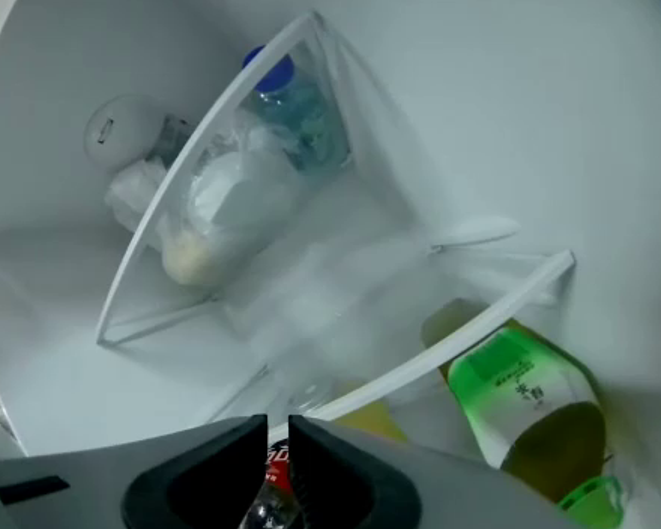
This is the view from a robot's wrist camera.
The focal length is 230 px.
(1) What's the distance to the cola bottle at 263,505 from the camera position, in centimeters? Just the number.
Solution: 16.8
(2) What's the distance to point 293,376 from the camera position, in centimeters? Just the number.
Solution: 43.7
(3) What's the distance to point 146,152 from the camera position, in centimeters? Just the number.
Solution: 26.6
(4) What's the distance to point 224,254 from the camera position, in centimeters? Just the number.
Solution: 32.8
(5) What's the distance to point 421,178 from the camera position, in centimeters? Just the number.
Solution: 23.7
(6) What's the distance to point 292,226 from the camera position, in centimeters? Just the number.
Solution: 42.5
